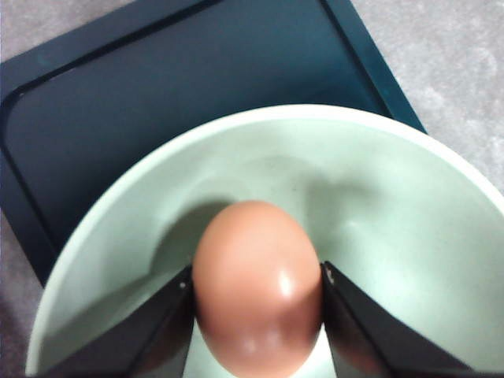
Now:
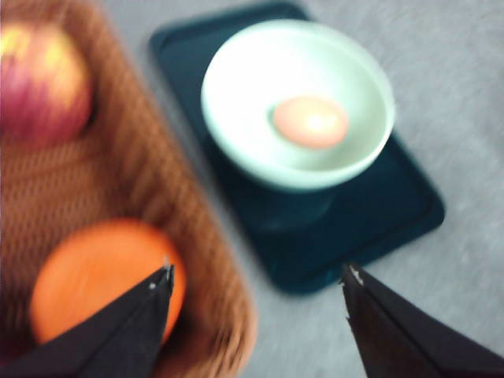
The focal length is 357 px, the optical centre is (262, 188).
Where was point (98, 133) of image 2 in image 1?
out of view
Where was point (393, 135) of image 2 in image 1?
out of view
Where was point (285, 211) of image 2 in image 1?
out of view
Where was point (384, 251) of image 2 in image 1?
out of view
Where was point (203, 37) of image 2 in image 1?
[79, 86]
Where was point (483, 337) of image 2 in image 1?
out of view
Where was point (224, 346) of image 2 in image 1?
out of view
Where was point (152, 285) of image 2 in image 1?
on the gripper
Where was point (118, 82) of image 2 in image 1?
out of view
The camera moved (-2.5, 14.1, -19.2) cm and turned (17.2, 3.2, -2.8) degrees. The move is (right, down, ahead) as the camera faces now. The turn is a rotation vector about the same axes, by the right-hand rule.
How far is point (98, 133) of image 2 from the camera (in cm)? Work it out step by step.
Same point in image 1: out of view, so can't triangulate
Depth by eye ≈ 27.4 cm
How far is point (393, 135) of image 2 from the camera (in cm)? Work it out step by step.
Same point in image 1: out of view, so can't triangulate
Depth by eye ≈ 32.7 cm
